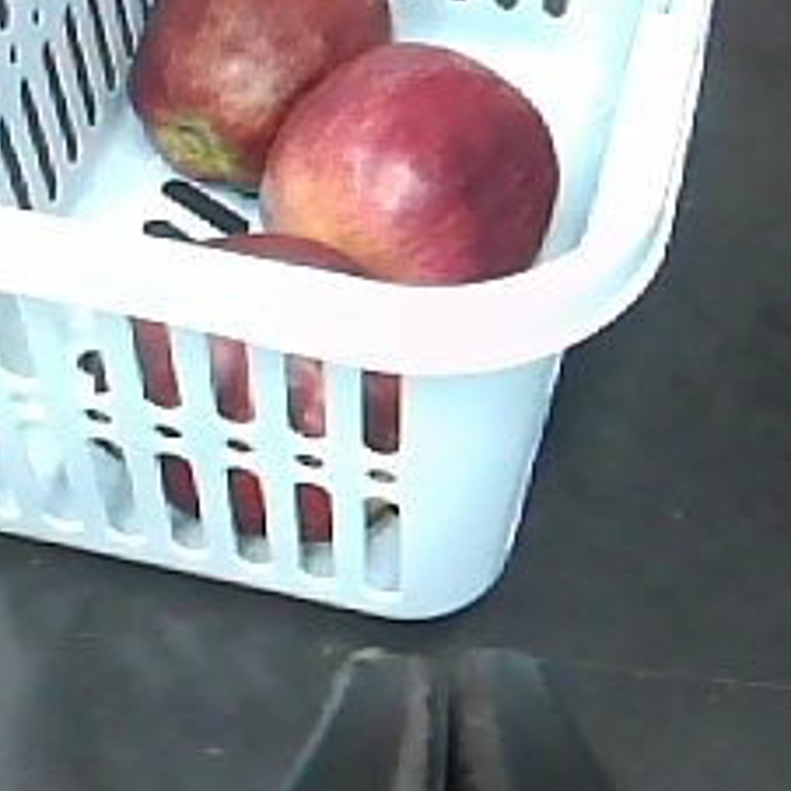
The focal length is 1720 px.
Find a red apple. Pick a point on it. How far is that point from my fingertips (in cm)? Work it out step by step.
Where the fingertips would meet: pixel (468, 785), depth ~ 12.0 cm
Red apple: pixel (414, 162), depth ~ 44.9 cm
Forward = object depth - fingertip depth = 44.9 - 12.0 = 32.9 cm
Right of the fingertips ~ -1.4 cm
Down from the fingertips ~ -8.0 cm
Straight-line distance = sqrt(forward**2 + right**2 + down**2) = sqrt(32.9**2 + (-1.4)**2 + (-8.0)**2) = 33.9 cm
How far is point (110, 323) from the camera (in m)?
0.354
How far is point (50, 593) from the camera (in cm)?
44.4
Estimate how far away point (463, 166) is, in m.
0.453
